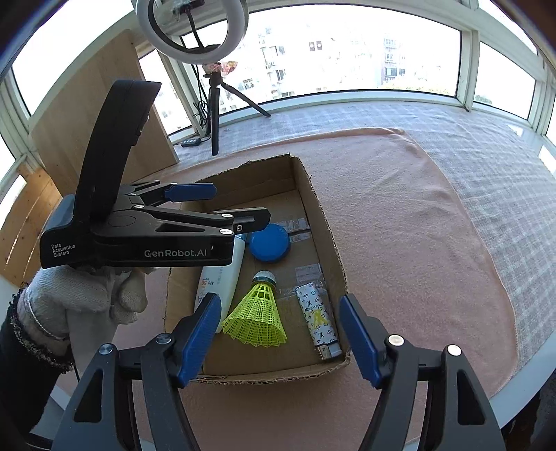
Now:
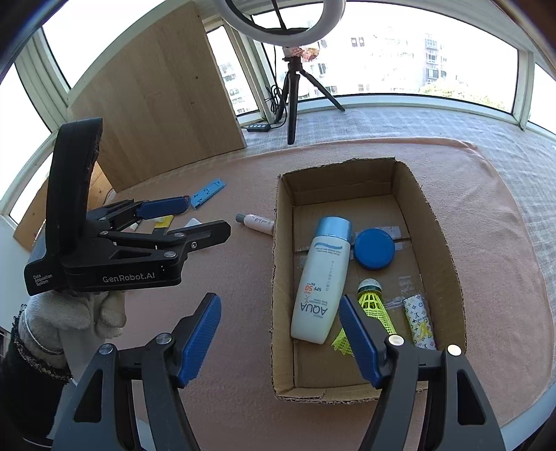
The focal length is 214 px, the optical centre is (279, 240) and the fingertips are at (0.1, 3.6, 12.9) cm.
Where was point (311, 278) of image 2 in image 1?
[206, 274]
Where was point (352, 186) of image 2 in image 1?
[254, 187]
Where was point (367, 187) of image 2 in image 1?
[269, 186]
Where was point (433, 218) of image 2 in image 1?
[319, 208]
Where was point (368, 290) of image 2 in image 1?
[260, 281]
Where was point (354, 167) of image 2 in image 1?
[252, 169]
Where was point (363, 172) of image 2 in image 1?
[262, 173]
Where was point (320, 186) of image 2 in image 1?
[225, 191]
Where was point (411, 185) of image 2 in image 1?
[304, 179]
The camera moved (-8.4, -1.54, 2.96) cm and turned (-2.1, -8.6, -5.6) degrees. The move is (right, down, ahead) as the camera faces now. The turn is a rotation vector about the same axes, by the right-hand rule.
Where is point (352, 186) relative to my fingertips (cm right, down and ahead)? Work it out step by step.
Same point in image 1: (254, 187)
Lens distortion: too large to triangulate
Depth by eye ≈ 28.0 cm
Right of the camera ≈ 10.2 cm
Down from the camera ≈ -7.5 cm
Offset = (right, down, depth) − fingertips = (10.2, -7.5, 28.0) − (0.1, 3.6, 12.9) = (10.1, -11.1, 15.1) cm
Between the fingers? no
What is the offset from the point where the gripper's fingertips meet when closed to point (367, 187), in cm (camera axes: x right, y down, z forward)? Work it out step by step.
Same point in image 1: (269, 186)
Lens distortion: too large to triangulate
Depth by eye ≈ 27.8 cm
Right of the camera ≈ 12.5 cm
Down from the camera ≈ -7.5 cm
Offset = (right, down, depth) − fingertips = (12.5, -7.5, 27.8) − (0.1, 3.6, 12.9) = (12.4, -11.1, 14.9) cm
Between the fingers? no
